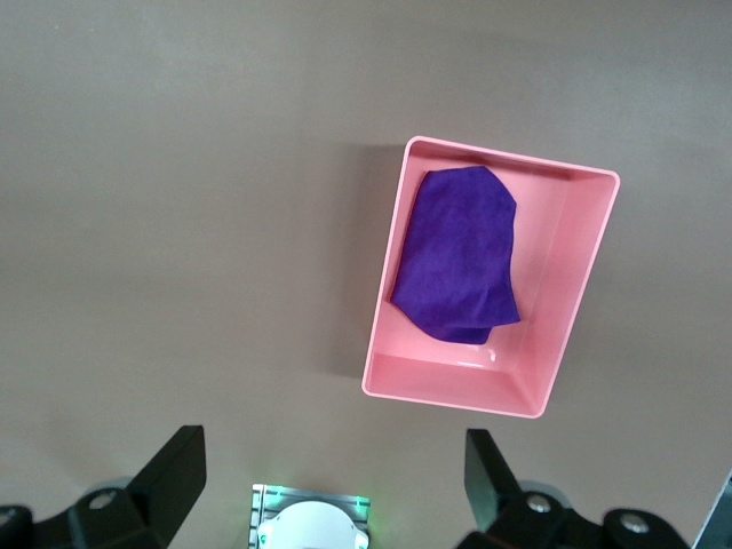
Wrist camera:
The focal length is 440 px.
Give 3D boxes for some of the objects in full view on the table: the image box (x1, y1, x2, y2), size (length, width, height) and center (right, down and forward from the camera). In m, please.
1. pink plastic bin: [363, 136, 620, 417]; [0.326, 0.238, 0.087]; [0.142, 0.008, 0.574] m

